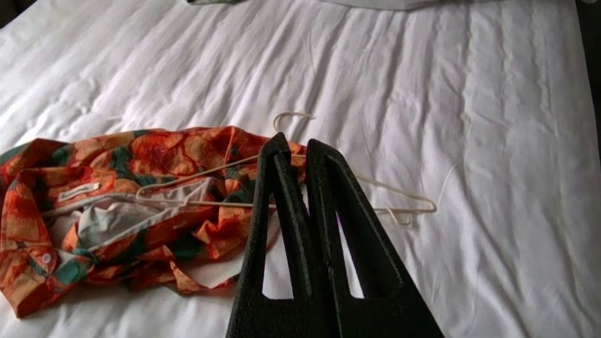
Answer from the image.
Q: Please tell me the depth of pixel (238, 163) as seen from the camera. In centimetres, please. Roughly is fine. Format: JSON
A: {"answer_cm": 68}
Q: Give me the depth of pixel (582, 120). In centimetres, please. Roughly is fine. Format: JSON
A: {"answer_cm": 82}
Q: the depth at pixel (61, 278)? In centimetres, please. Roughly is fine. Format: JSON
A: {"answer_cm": 53}
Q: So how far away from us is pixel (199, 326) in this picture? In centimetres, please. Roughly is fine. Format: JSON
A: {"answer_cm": 54}
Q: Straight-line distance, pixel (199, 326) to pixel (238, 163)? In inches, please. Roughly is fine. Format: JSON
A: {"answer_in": 9}
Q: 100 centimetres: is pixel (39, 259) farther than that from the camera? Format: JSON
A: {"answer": false}
